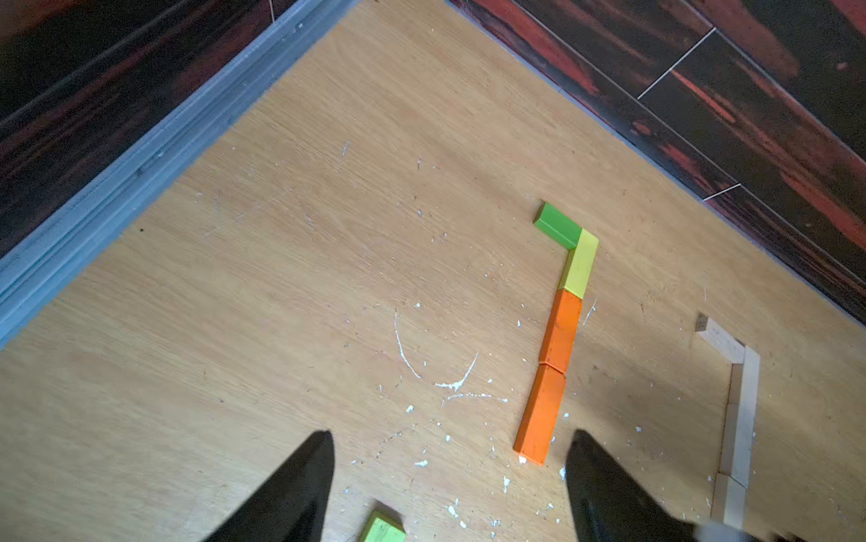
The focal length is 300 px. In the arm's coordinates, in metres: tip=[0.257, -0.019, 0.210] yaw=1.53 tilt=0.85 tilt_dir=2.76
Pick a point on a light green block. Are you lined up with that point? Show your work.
Light green block: at (551, 221)
Spot straight below the gripper: (366, 403)
Gap right in the picture ≈ 0.216 m
Gap up in the picture ≈ 0.198 m
Picture right, in the arm's axes = (cos(yaw), sin(yaw)) = (cos(1.53), sin(1.53)) = (0.041, 0.999)
Picture up, in the arm's axes = (-sin(yaw), cos(yaw)) = (-0.999, 0.041)
Move = gap right × picture right + gap up × picture up = 0.216 × (0.041, 0.999) + 0.198 × (-0.999, 0.041) = (-0.189, 0.224) m
Goal = tip + move = (0.257, -0.019) + (-0.189, 0.224) = (0.068, 0.205) m
Length of the move = √((-0.189)² + 0.224²) = 0.293 m
Lined up (within 0.02 m)? 0.293 ≥ 0.02, so no
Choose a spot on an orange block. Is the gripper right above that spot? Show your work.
Orange block: at (548, 386)
Spot straight below the gripper: (366, 403)
Gap right in the picture ≈ 0.190 m
Gap up in the picture ≈ 0.011 m
Picture right, in the arm's axes = (cos(yaw), sin(yaw)) = (cos(1.53), sin(1.53)) = (0.041, 0.999)
Picture up, in the arm's axes = (-sin(yaw), cos(yaw)) = (-0.999, 0.041)
Move = gap right × picture right + gap up × picture up = 0.190 × (0.041, 0.999) + 0.011 × (-0.999, 0.041) = (-0.003, 0.190) m
Goal = tip + move = (0.257, -0.019) + (-0.003, 0.190) = (0.254, 0.171) m
Length of the move = √((-0.003)² + 0.190²) = 0.190 m
Lined up (within 0.02 m)? 0.190 ≥ 0.02, so no
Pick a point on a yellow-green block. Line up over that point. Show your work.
Yellow-green block: at (582, 254)
Spot straight below the gripper: (366, 403)
Gap right in the picture ≈ 0.259 m
Gap up in the picture ≈ 0.161 m
Picture right, in the arm's axes = (cos(yaw), sin(yaw)) = (cos(1.53), sin(1.53)) = (0.041, 0.999)
Picture up, in the arm's axes = (-sin(yaw), cos(yaw)) = (-0.999, 0.041)
Move = gap right × picture right + gap up × picture up = 0.259 × (0.041, 0.999) + 0.161 × (-0.999, 0.041) = (-0.150, 0.265) m
Goal = tip + move = (0.257, -0.019) + (-0.150, 0.265) = (0.107, 0.246) m
Length of the move = √((-0.150)² + 0.265²) = 0.305 m
Lined up to begin with (within 0.02 m)? 0.305 ≥ 0.02, so no
